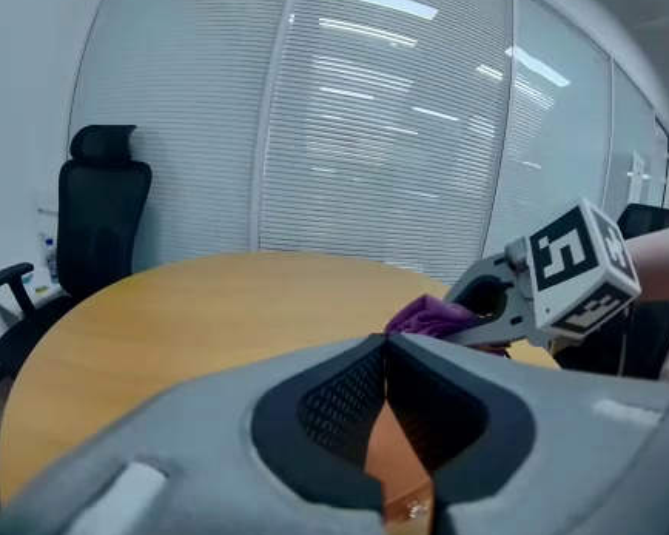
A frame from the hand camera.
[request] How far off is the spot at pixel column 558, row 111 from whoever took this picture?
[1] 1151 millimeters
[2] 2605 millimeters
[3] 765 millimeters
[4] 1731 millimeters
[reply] 3
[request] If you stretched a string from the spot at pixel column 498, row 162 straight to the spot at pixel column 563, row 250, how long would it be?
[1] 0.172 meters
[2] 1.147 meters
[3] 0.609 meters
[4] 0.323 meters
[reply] 2
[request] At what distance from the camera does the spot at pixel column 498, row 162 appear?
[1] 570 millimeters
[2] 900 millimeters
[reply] 2
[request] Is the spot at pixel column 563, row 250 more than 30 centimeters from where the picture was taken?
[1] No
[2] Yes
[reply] 1
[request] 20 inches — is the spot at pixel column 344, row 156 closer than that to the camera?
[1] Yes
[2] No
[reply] 2
